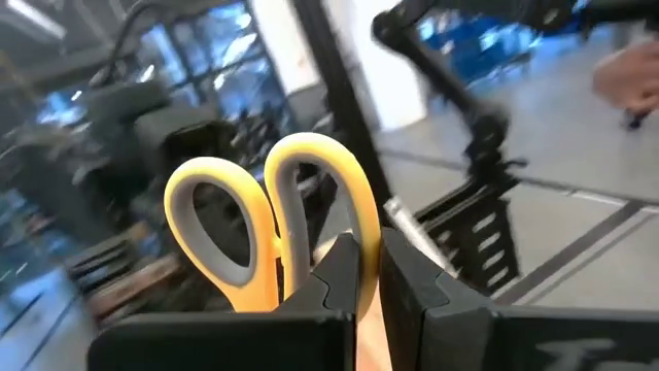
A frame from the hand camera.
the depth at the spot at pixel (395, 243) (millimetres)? 92 mm
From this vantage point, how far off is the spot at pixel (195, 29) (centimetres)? 363.1 cm
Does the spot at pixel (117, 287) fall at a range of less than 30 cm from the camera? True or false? true
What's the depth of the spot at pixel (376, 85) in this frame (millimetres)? 4516 mm
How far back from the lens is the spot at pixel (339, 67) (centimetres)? 47.7 cm
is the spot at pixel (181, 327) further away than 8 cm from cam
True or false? false
